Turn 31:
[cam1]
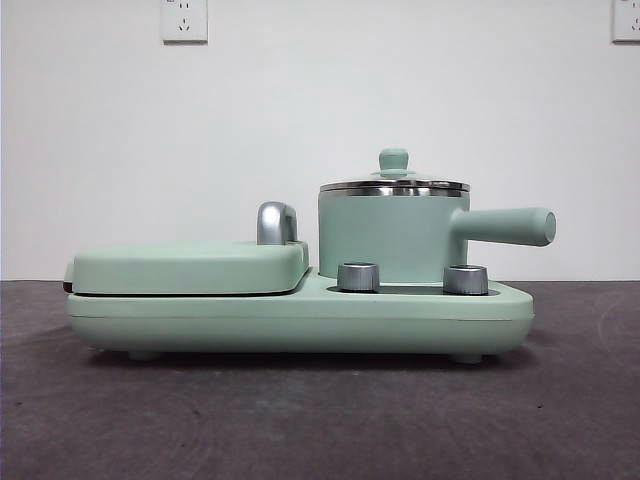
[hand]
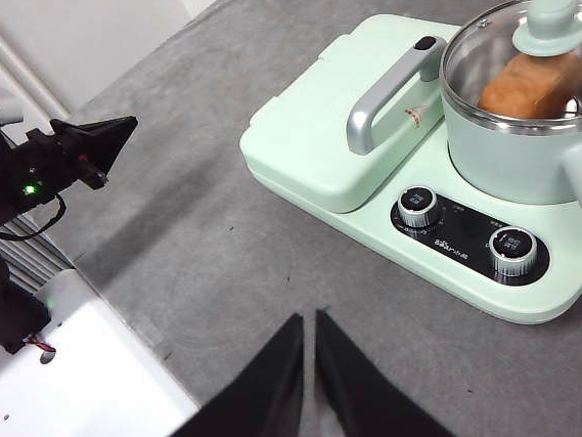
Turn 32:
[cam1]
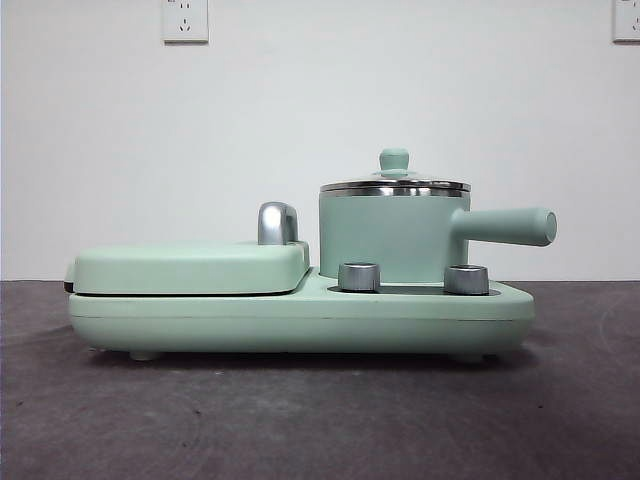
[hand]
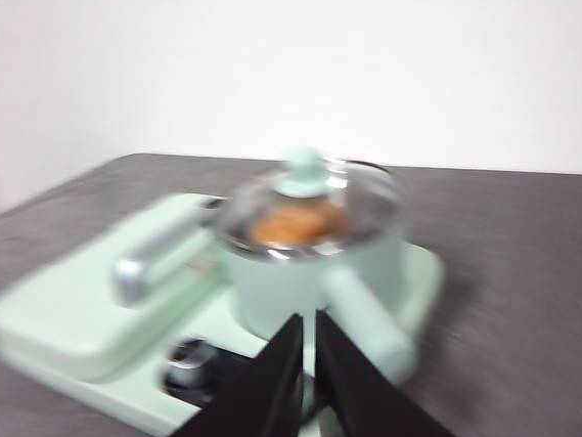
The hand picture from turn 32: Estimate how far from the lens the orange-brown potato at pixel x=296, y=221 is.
36.8 cm
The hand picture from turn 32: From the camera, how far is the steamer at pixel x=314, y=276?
32.0 cm
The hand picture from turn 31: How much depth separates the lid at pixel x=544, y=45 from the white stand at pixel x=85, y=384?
16.2 cm
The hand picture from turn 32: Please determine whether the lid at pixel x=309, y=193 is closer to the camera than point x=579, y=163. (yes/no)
yes
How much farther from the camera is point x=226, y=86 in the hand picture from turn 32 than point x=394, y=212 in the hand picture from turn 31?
48.9 cm
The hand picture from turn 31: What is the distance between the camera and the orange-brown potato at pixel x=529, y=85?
34.8 cm
